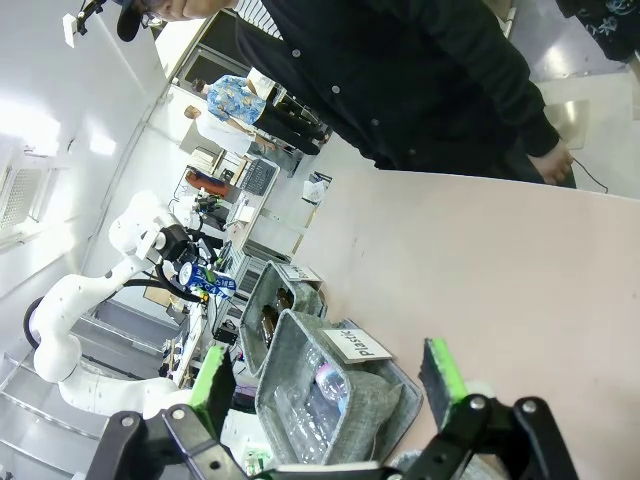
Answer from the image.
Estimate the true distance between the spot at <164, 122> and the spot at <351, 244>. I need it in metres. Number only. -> 5.50
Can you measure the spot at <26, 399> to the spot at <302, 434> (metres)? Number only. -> 3.93
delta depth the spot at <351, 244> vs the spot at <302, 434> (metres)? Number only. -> 0.25
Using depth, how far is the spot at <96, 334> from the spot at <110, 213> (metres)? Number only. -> 1.89
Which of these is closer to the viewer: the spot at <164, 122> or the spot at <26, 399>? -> spot at <26, 399>
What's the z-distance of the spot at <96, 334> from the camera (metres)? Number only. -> 4.41
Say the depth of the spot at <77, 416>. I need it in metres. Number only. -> 2.99
